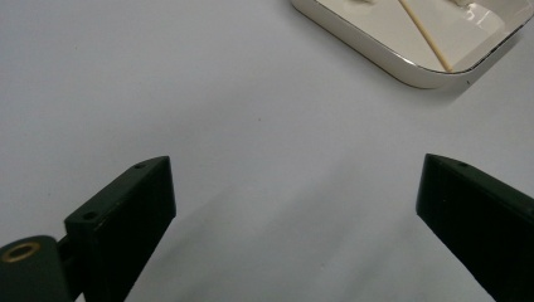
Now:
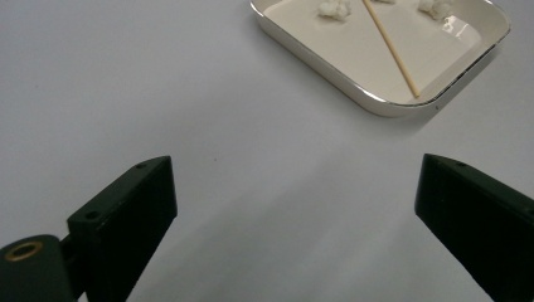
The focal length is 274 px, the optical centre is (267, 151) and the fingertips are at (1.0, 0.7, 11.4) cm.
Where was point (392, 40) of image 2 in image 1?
[420, 22]
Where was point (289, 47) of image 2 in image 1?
[324, 22]
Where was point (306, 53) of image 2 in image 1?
[344, 25]
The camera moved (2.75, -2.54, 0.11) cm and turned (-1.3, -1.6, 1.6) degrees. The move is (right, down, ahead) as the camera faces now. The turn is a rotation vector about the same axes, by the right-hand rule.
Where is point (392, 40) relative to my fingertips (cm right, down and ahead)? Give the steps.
Same point in image 1: (420, 22)
Lens distortion: small
Corrected for the turn = (420, 22) rotated by (1.3, 1.6, -1.6) degrees = (428, 8)
Disparity in x = 428 - 392 = 36 px
Pixels from centre = 428 - 267 = 161 px
Depth = (focal length · move right - pixels from centre · move ahead) / disparity = (274 · 2.75 - 161 · 0.11) / 36 = (753.5 - 17.71) / 36 = 735.79 / 36 = 20.4 cm
Right of the camera = (x - centre x) · depth / focal length = (392 - 267) · 20.4 / 274 = 9.3 cm
Down from the camera = (y - centre y) · depth / focal length = (40 - 151) · 20.4 / 274 = -8.3 cm
From the fingertips = (right, down, depth) - fingertips = (9.3, -8.3, 20.4) - (1.0, 0.7, 11.4) = (8.3, -9.0, 9.0) cm
Between the fingers? no
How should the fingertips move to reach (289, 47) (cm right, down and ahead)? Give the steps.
Same point in image 1: (324, 22)
Lens distortion: small
Corrected for the turn = (324, 22) rotated by (1.3, 1.6, -1.6) degrees = (329, 12)
Disparity in x = 329 - 289 = 40 px
Pixels from centre = 329 - 267 = 62 px
Depth = (focal length · move right - pixels from centre · move ahead) / disparity = (274 · 2.75 - 62 · 0.11) / 40 = (753.5 - 6.82) / 40 = 746.68 / 40 = 18.7 cm
Right of the camera = (x - centre x) · depth / focal length = (289 - 267) · 18.7 / 274 = 1.5 cm
Down from the camera = (y - centre y) · depth / focal length = (47 - 151) · 18.7 / 274 = -7.1 cm
From the fingertips = (right, down, depth) - fingertips = (1.5, -7.1, 18.7) - (1.0, 0.7, 11.4) = (0.5, -7.8, 7.3) cm
Between the fingers? no
